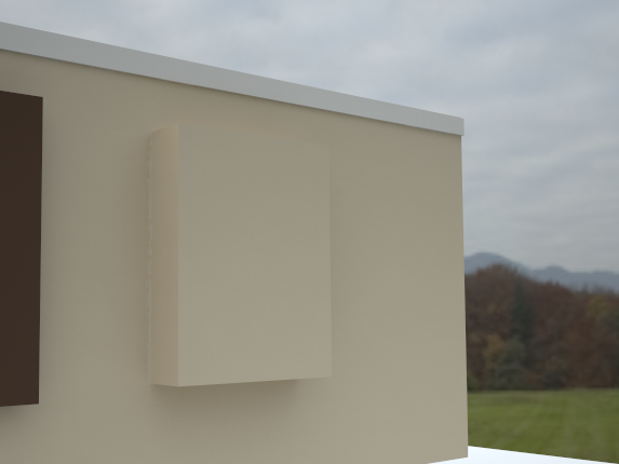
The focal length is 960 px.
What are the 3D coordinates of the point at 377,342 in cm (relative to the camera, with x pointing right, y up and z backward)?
(44, -72, -620)

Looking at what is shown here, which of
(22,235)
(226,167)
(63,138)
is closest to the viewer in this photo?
(22,235)

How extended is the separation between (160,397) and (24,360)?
34.1 inches

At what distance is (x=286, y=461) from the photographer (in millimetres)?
5631

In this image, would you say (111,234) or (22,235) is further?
(111,234)

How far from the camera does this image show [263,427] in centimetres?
553

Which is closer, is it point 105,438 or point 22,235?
point 22,235

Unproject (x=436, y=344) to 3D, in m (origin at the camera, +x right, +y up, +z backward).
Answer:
(0.88, -0.78, -6.57)

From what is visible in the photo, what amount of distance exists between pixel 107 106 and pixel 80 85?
0.18m

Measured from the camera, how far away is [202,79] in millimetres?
5418

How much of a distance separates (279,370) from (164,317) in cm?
74

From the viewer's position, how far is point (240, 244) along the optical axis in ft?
17.0

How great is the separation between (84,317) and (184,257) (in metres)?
0.58

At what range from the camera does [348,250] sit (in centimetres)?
609

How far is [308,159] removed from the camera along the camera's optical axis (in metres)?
5.55

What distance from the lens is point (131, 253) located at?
16.6ft

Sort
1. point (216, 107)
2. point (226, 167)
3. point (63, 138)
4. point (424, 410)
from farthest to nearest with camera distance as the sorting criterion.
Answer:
1. point (424, 410)
2. point (216, 107)
3. point (226, 167)
4. point (63, 138)

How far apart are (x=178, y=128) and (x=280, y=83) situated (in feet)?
3.38

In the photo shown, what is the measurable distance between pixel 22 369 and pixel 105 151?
1.22m

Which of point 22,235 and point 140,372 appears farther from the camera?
point 140,372

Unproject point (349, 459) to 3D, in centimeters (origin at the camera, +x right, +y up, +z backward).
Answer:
(25, -142, -596)

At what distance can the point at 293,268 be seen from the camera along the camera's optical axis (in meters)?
5.41

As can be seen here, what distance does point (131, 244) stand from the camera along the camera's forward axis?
506 cm
